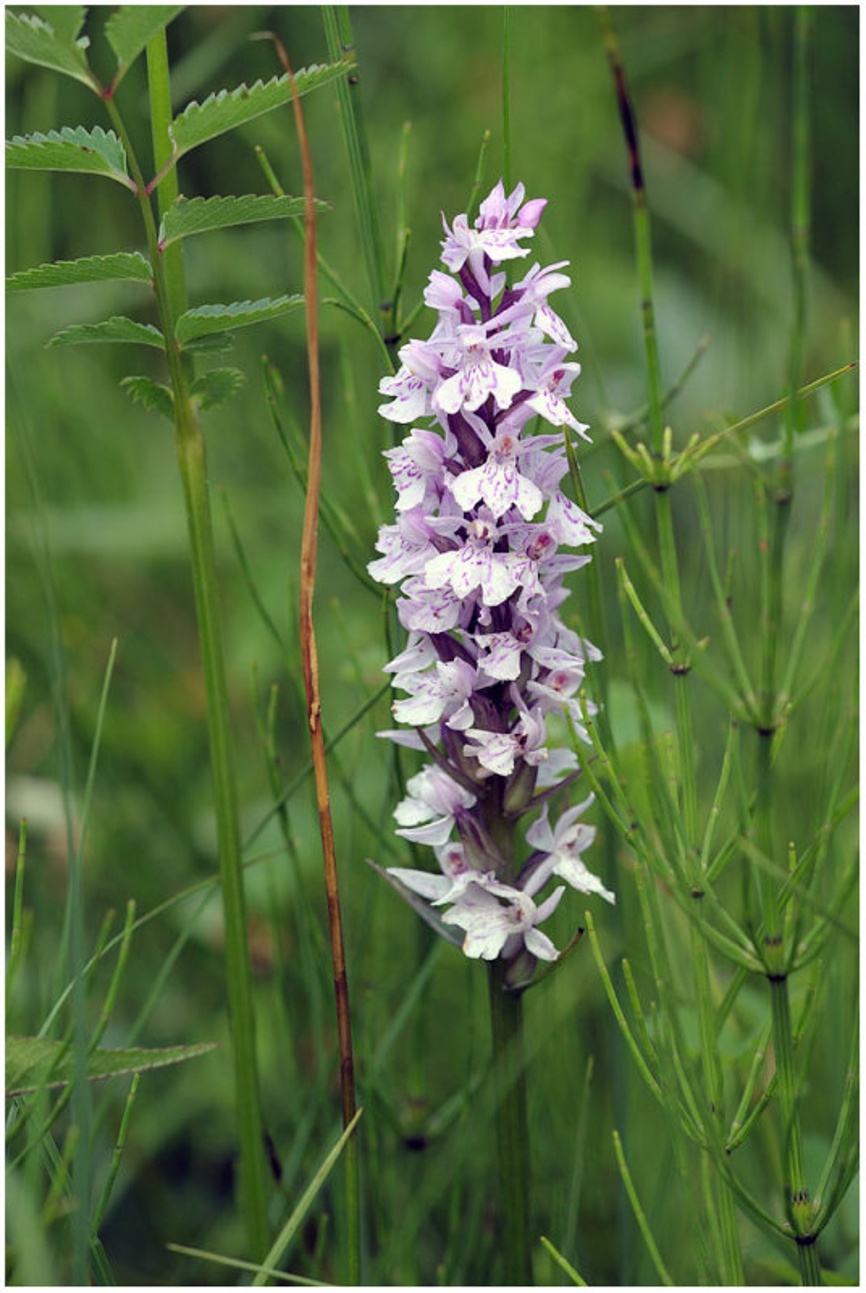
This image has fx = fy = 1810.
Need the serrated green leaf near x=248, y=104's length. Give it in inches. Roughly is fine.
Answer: 1 in
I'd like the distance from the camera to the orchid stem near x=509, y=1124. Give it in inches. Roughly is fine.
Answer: 11 in
